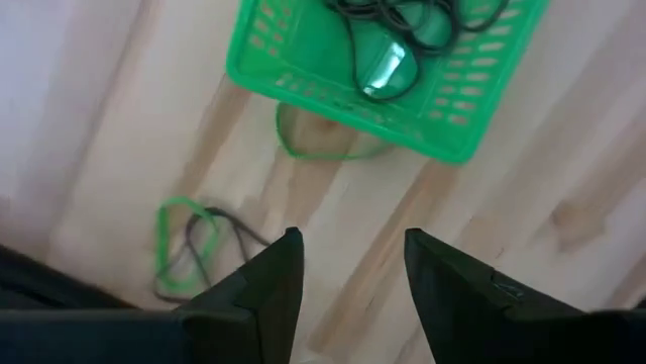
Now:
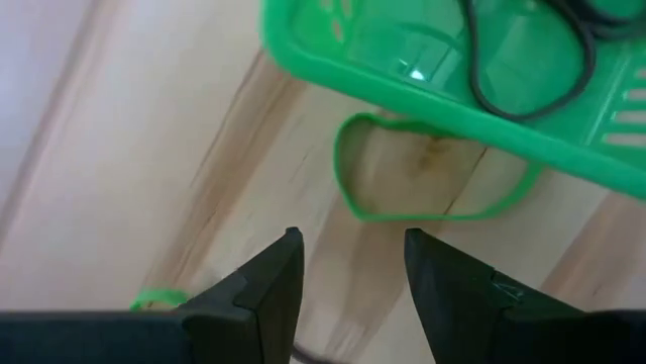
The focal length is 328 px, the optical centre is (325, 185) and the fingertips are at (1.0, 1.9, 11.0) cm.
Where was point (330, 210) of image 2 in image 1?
[275, 151]
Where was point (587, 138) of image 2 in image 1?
[420, 110]
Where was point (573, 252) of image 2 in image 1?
[416, 186]
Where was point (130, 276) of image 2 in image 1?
[157, 192]
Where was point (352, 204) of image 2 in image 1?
[288, 149]
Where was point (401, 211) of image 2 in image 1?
[318, 154]
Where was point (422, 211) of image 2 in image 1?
[330, 154]
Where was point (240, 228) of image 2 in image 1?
[224, 165]
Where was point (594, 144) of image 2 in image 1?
[423, 116]
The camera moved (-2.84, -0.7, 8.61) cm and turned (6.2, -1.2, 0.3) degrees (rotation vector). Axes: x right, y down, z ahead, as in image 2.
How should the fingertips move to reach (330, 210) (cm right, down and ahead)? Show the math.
Same point in image 1: (275, 151)
Lens distortion: small
Without the rotation = (275, 151) rotated by (-6.2, 1.2, -0.3) degrees = (282, 187)
Disparity in x = 282 - 330 = -48 px
Pixels from centre = 282 - 325 = -43 px
Depth = (focal length · move right - pixels from centre · move ahead) / disparity = (328 · (-2.84) - (-43) · 8.61) / (-48) = (-931.52 - (-370.23)) / (-48) = -561.29 / (-48) = 11.7 cm
Right of the camera = (x - centre x) · depth / focal length = (330 - 325) · 11.7 / 328 = 0.2 cm
Down from the camera = (y - centre y) · depth / focal length = (210 - 185) · 11.7 / 328 = 0.9 cm
From the fingertips = (right, down, depth) - fingertips = (0.2, 0.9, 11.7) - (1.0, 1.9, 11.0) = (-0.8, -1.0, 0.7) cm
Would the fingertips close on that exact spot? maybe
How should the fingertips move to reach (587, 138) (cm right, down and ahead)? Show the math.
Same point in image 1: (420, 110)
Lens distortion: small
Without the rotation = (420, 110) rotated by (-6.2, 1.2, -0.3) degrees = (425, 146)
Disparity in x = 425 - 587 = -162 px
Pixels from centre = 425 - 325 = 100 px
Depth = (focal length · move right - pixels from centre · move ahead) / disparity = (328 · (-2.84) - 100 · 8.61) / (-162) = (-931.52 - 861) / (-162) = -1792.52 / (-162) = 11.1 cm
Right of the camera = (x - centre x) · depth / focal length = (587 - 325) · 11.1 / 328 = 8.9 cm
Down from the camera = (y - centre y) · depth / focal length = (138 - 185) · 11.1 / 328 = -1.6 cm
From the fingertips = (right, down, depth) - fingertips = (8.9, -1.6, 11.1) - (1.0, 1.9, 11.0) = (7.9, -3.5, 0.1) cm
Would the fingertips close on that exact spot? no
